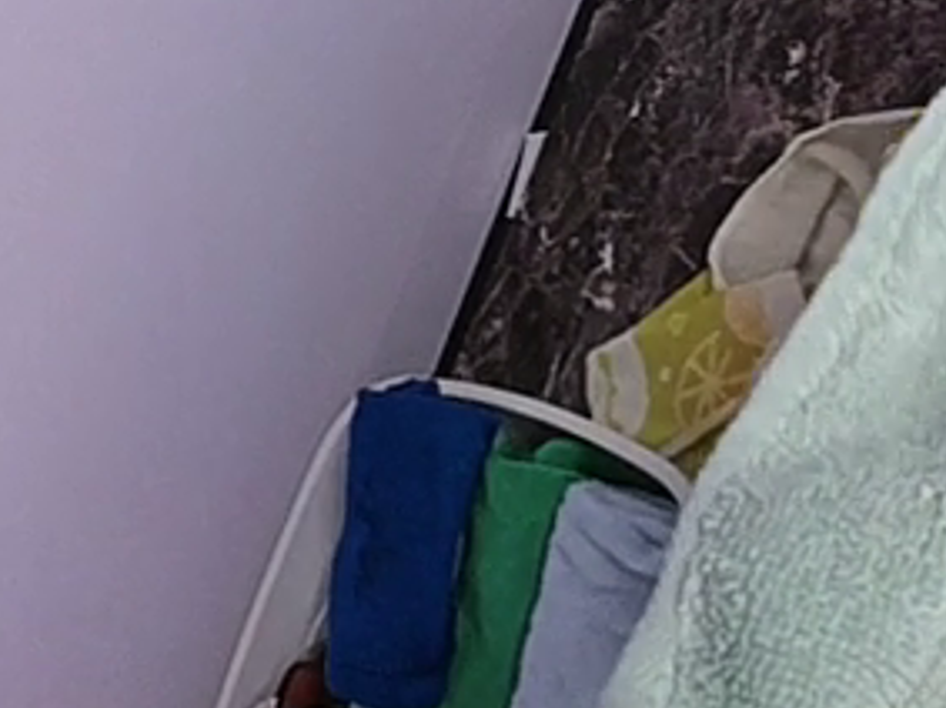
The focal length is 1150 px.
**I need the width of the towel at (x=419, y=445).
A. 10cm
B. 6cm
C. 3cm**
B. 6cm

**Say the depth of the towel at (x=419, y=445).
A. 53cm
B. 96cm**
A. 53cm

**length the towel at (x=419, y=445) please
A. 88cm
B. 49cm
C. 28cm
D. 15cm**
D. 15cm

